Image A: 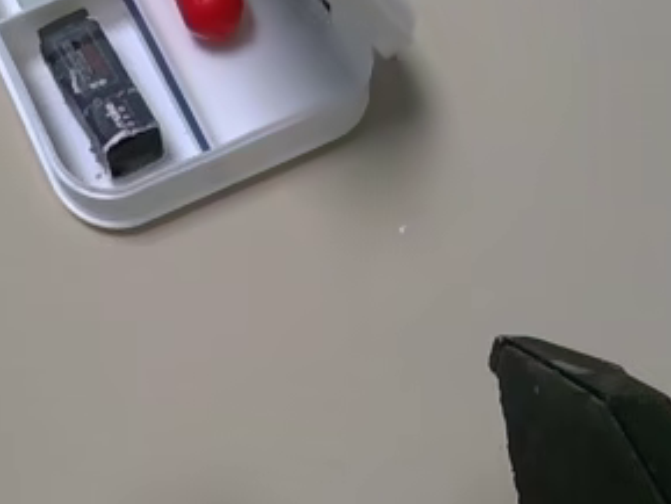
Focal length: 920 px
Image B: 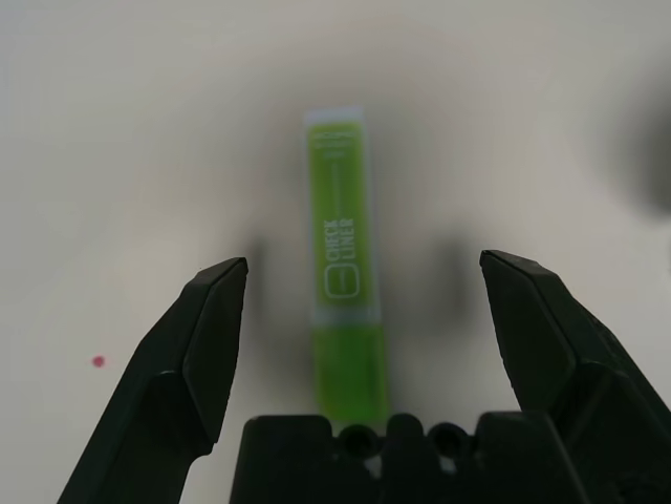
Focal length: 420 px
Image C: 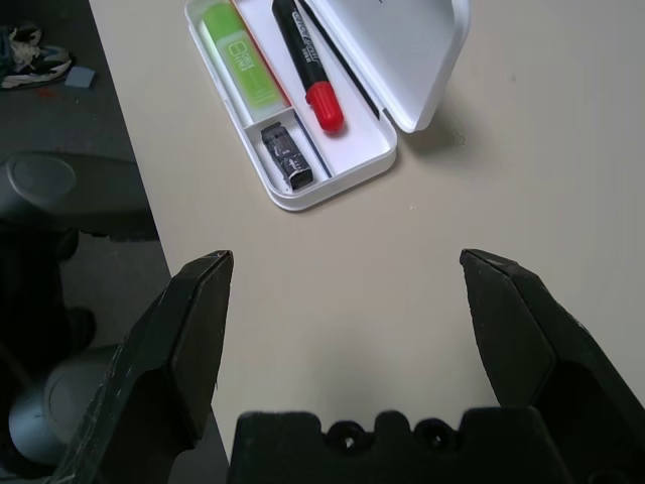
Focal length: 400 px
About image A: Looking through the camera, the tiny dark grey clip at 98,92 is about 22.8 cm away.
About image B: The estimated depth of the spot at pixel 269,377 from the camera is 15.0 cm.
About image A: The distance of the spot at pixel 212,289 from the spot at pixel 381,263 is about 4.2 cm.
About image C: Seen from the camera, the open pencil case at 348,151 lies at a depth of 25.1 cm.
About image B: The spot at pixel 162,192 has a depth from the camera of 15.8 cm.
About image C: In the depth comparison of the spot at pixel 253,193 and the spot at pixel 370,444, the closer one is the spot at pixel 370,444.
